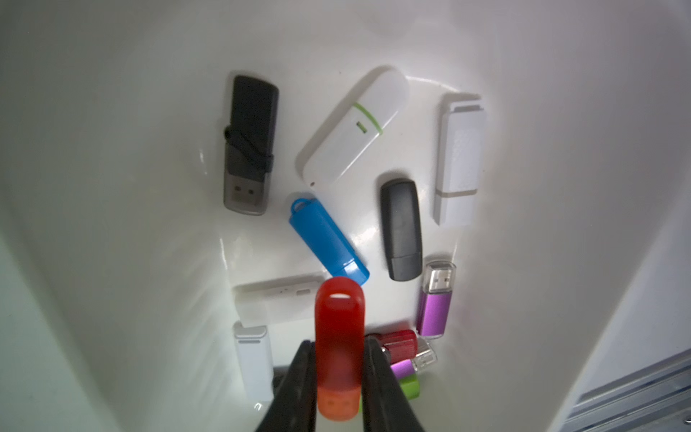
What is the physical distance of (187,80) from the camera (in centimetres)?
10.0

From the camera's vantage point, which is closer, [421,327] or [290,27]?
[290,27]

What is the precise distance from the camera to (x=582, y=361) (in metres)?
0.09

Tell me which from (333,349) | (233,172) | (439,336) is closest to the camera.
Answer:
(333,349)

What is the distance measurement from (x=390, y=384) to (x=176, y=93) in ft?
0.42

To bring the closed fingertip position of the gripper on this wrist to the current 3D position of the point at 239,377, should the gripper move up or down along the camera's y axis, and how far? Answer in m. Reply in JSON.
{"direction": "down", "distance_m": 0.058}

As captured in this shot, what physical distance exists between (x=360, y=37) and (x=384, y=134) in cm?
3.7

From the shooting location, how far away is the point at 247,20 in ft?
0.30

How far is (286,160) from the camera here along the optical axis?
11.5 cm

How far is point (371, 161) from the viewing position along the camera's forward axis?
0.382ft

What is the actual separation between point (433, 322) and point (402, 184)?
0.294 feet

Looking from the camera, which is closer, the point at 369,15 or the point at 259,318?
the point at 369,15

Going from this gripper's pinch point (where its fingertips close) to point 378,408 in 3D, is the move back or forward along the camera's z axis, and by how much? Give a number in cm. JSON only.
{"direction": "back", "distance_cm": 3.2}

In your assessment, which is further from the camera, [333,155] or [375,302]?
[375,302]

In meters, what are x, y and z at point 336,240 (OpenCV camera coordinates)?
(-0.003, 0.013, 0.124)

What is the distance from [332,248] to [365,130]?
5.7cm

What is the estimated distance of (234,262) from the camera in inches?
5.31

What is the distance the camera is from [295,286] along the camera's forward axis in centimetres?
14.3

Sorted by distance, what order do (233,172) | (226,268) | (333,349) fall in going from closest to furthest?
(333,349)
(233,172)
(226,268)

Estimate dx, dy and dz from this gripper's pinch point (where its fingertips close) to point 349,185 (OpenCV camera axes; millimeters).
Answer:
(3, -64, 25)

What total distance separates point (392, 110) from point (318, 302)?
0.08 m

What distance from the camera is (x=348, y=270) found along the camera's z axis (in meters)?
0.13

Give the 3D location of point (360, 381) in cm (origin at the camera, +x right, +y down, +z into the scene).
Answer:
(0.6, 5.7, 8.8)

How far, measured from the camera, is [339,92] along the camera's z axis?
10.5 cm

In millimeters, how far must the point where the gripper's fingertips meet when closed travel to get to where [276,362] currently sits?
97

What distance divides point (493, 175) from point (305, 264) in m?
0.11

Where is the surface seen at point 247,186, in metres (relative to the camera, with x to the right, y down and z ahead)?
(-0.044, -0.011, 0.110)
